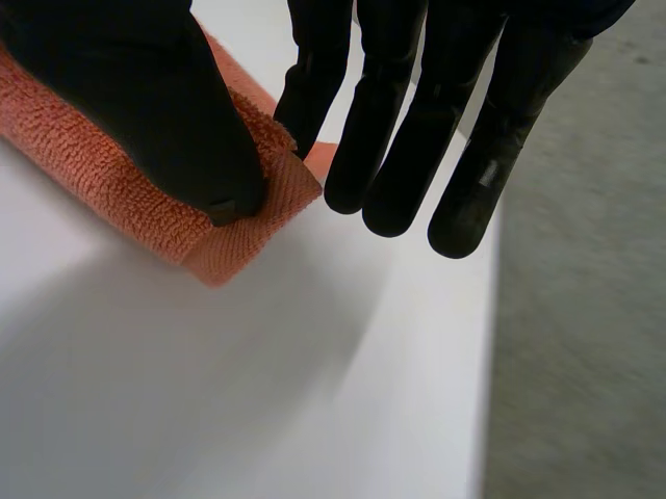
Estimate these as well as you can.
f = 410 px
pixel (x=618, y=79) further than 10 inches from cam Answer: yes
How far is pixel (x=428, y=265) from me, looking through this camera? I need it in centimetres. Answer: 29.1 centimetres
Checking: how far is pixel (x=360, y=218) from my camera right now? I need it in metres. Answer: 0.267 metres
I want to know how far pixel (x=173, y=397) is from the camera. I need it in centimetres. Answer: 13.5 centimetres
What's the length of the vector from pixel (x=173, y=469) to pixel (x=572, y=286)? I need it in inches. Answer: 26.7 inches
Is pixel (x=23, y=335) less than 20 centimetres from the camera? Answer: yes
